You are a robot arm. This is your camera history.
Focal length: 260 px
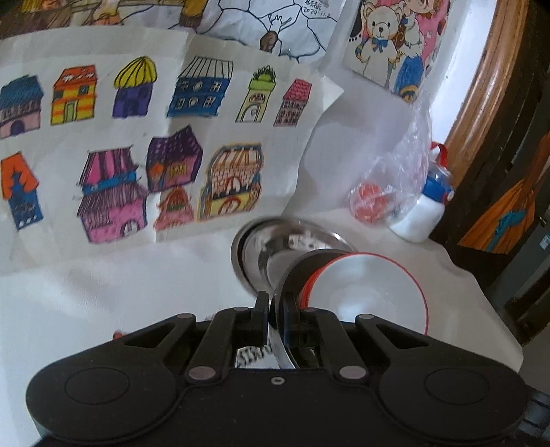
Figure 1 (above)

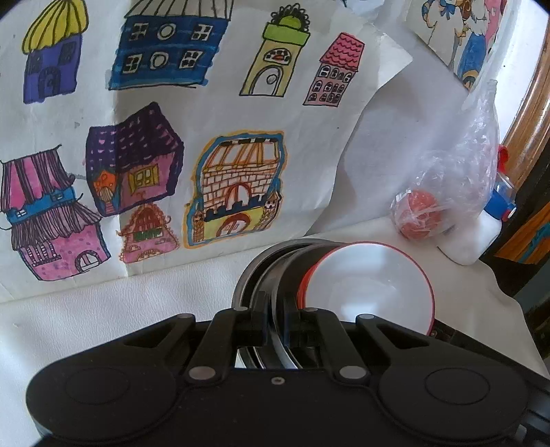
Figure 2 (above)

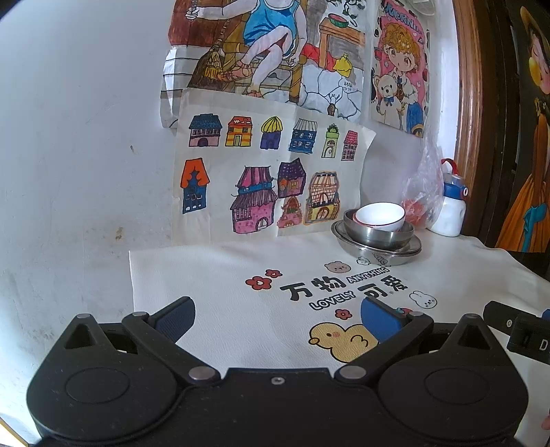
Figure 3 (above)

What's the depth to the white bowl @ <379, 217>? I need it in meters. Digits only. 0.406
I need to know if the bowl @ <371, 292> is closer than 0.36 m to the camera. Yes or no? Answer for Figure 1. Yes.
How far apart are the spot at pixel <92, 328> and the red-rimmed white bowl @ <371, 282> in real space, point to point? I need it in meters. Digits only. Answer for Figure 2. 0.206
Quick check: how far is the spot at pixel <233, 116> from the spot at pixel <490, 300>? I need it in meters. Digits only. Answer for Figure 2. 0.433
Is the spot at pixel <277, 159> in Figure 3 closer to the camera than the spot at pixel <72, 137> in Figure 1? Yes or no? No.
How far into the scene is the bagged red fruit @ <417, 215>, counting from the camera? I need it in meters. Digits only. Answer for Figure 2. 0.302
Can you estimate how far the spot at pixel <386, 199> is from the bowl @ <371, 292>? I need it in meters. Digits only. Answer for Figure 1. 0.277
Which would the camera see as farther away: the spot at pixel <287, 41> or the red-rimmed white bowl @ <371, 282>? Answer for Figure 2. red-rimmed white bowl @ <371, 282>
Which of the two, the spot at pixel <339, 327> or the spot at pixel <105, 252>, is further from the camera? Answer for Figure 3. spot at pixel <105, 252>
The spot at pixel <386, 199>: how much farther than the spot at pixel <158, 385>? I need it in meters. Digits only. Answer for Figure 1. 0.348
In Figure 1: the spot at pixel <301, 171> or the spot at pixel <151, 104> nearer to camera spot at pixel <151, 104>
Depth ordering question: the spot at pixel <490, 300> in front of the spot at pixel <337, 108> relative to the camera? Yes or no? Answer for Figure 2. No.
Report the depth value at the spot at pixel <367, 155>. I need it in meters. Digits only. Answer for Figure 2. 0.246
